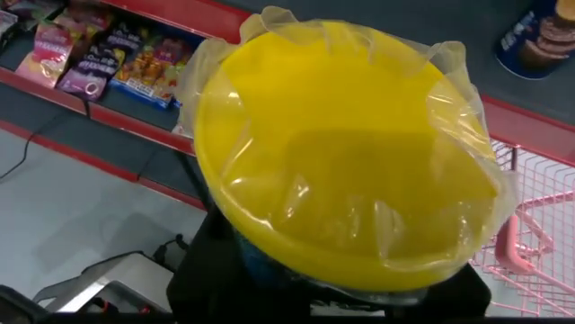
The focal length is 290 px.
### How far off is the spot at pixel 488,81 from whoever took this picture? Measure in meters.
0.310 meters

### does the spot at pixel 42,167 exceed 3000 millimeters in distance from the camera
nope

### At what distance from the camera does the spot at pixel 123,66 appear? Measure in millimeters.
751 millimeters

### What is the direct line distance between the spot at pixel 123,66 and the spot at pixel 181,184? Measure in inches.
18.4 inches

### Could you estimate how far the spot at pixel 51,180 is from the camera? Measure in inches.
45.2 inches

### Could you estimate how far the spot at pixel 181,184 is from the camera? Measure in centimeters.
108.7 centimeters

